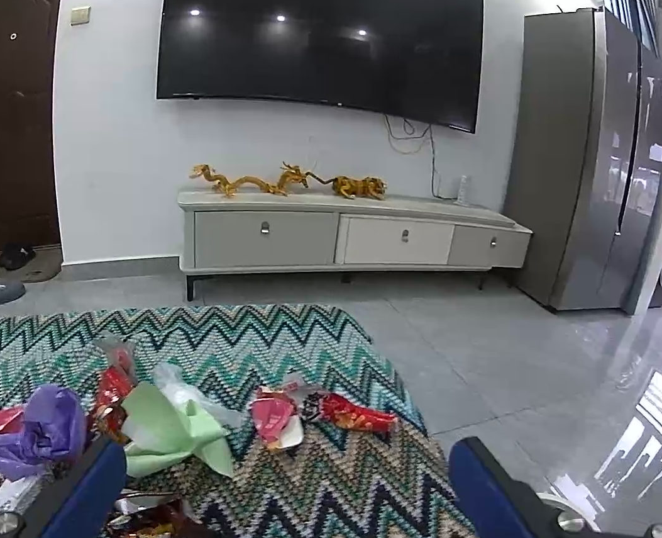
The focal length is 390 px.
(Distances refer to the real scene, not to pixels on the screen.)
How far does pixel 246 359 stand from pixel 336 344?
112 mm

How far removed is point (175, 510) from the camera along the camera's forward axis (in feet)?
0.60

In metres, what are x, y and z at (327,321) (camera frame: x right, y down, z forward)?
(-0.004, 0.068, 0.500)

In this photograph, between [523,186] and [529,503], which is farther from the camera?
[523,186]

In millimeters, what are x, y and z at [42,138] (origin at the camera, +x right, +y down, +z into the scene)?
(-1652, -859, 1727)

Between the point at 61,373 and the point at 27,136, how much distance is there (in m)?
2.23

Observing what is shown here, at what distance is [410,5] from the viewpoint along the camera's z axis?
155.5cm

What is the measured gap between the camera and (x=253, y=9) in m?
1.36

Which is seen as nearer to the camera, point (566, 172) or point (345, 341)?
point (345, 341)

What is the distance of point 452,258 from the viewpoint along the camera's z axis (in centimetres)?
190.0

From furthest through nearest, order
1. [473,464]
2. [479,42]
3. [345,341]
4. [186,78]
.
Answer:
[479,42] > [186,78] > [345,341] > [473,464]

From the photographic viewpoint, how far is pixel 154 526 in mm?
189

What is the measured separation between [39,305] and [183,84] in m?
1.13

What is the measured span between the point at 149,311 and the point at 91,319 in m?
0.08

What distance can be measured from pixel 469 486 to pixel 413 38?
1988 mm

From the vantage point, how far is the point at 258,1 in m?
1.35

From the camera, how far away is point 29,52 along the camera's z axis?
4.892ft

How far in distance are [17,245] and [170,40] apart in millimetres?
1474

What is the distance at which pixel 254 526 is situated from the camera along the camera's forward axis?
21.7 centimetres

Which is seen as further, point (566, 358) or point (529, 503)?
point (566, 358)

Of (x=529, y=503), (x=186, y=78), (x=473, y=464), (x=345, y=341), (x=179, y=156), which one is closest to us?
(x=529, y=503)

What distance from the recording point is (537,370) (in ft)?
4.45

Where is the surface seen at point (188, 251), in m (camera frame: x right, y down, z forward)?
(-0.551, -0.078, 1.434)
